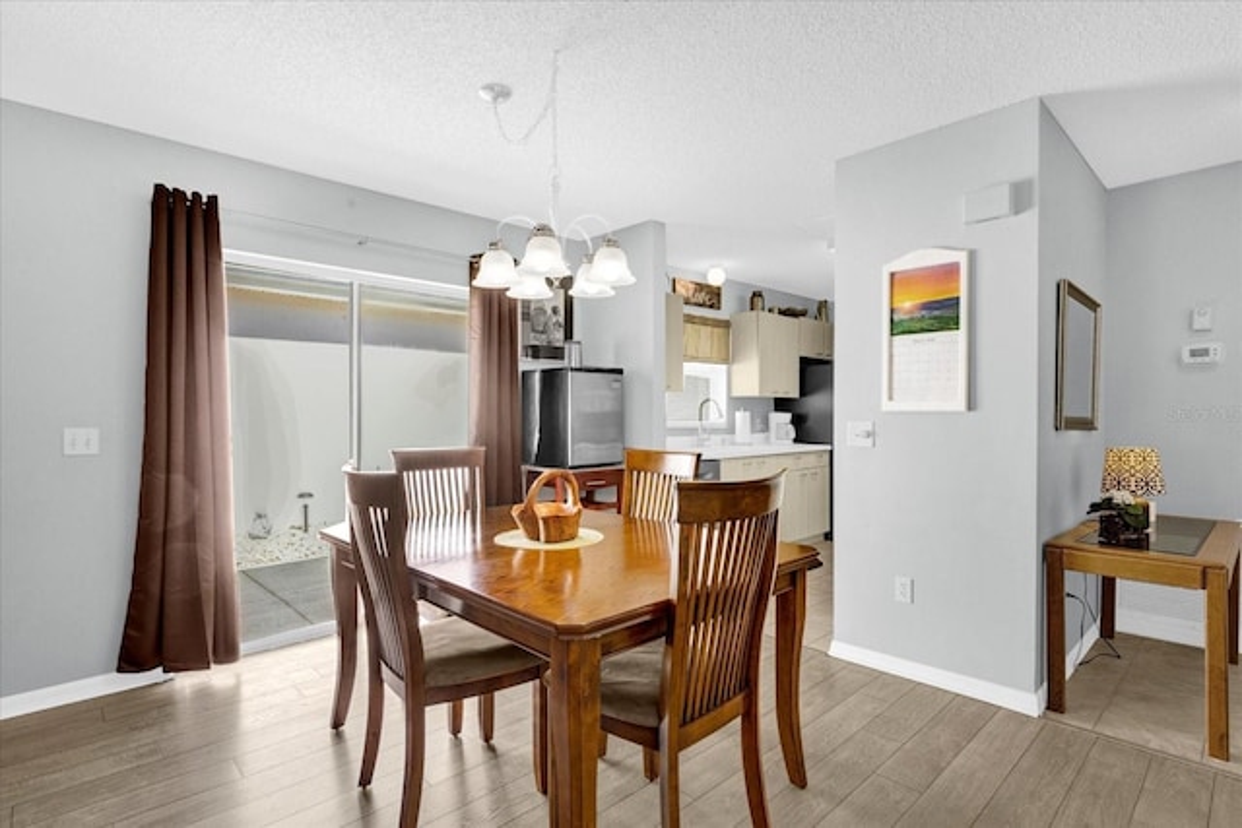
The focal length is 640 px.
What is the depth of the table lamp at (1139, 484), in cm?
286.1
